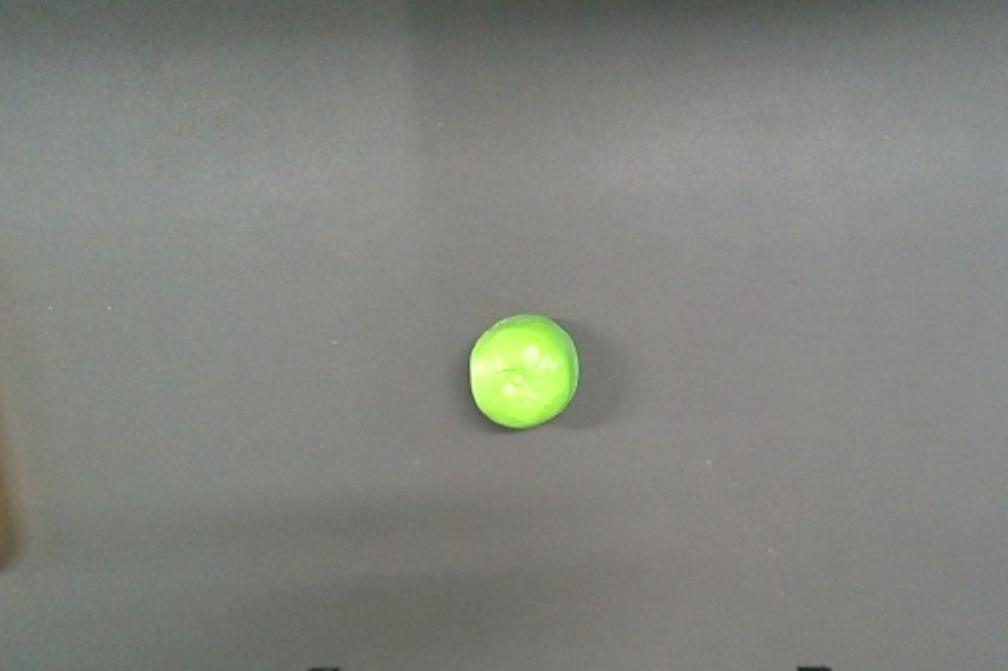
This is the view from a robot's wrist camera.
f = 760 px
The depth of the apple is 496 millimetres.
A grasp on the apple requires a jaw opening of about 74 millimetres.
